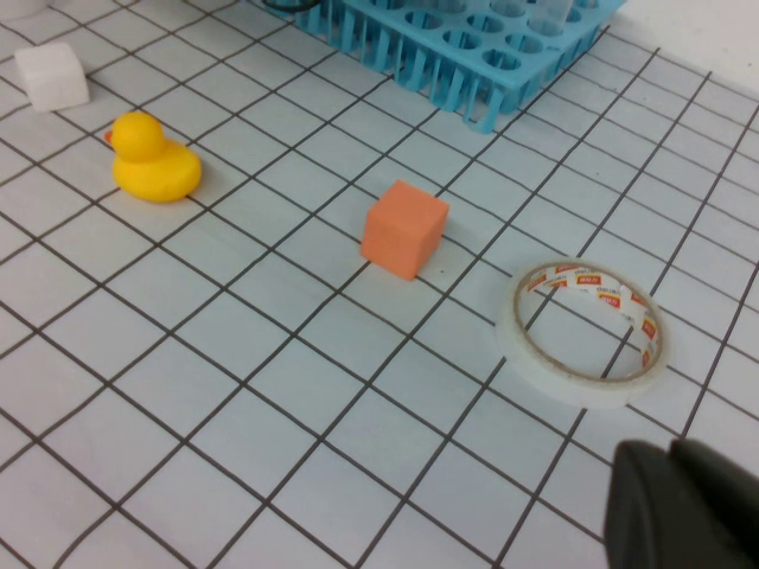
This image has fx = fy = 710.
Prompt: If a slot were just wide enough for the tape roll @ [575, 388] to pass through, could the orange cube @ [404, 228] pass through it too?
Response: yes

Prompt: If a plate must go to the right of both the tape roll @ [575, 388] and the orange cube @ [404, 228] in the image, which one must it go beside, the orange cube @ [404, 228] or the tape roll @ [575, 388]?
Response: the tape roll

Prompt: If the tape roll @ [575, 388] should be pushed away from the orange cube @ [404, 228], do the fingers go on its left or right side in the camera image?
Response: left

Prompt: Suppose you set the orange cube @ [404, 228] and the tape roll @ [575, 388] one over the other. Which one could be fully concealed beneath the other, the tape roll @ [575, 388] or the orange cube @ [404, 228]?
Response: the orange cube

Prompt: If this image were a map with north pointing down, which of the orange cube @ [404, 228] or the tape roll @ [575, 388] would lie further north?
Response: the tape roll

